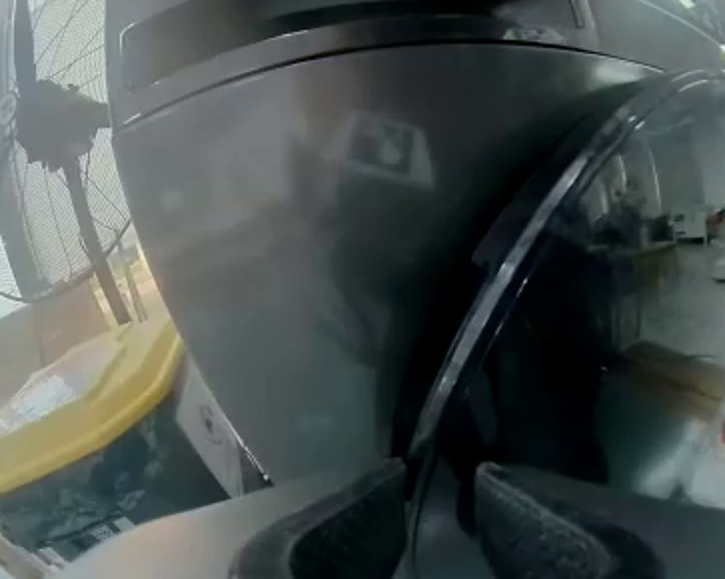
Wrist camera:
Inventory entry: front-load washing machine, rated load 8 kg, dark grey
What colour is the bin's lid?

Yellow.

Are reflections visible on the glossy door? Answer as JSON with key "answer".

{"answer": "yes"}

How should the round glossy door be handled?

Move it gently by its edge so the shiny surface isn't scratched or knocked.

So how far away from us is the washing machine at pixel (x=302, y=176) in this picture? In cm, please.

11.4

how far is the washing machine at pixel (x=302, y=176) from the point at (x=574, y=86) in real life
In cm, please.

13.5

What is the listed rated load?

The listed rated load is 8 kg.

So how far away from us is the point at (x=438, y=224) in this picture? In cm, please.

12.5

